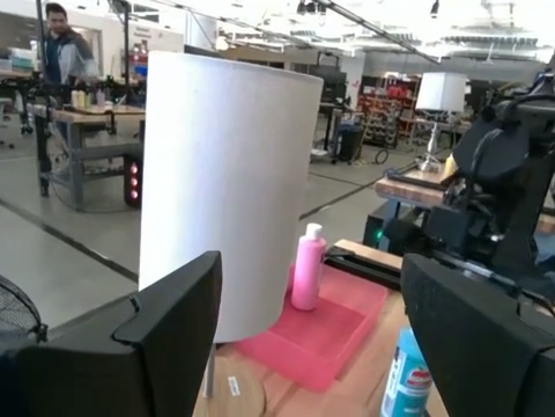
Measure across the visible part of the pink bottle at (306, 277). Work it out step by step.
True span ≈ 17.0 cm
Edge pixels: (302, 310), (315, 224)
Span in pixels = √((315 - 302)² + (310 - 224)²) = 87 px
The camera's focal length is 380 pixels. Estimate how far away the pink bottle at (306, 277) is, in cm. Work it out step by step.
Distance = focal length × true span / span in pixels = 380 × 17.0 / 87 = 74.3 cm
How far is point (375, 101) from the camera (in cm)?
555.3
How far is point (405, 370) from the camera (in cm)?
44.2
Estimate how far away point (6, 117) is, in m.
5.565
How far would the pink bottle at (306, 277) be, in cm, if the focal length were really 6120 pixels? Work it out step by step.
Distance = focal length × true span / span in pixels = 6120 × 17.0 / 87 = 1195.9 cm
